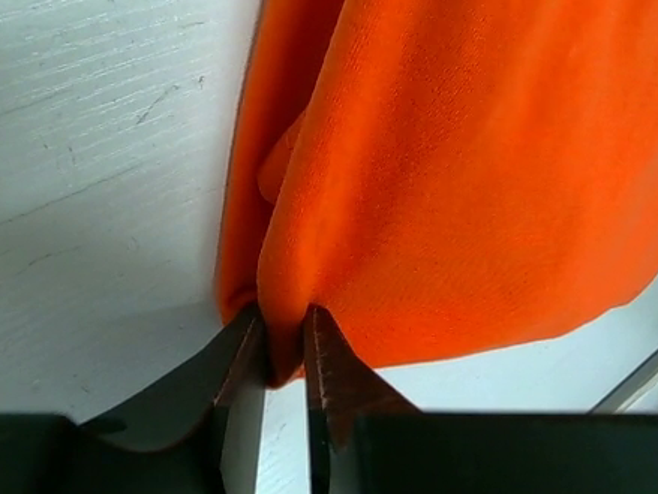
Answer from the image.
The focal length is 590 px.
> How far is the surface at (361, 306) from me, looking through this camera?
Around 0.157 m.
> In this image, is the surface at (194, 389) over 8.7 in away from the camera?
No
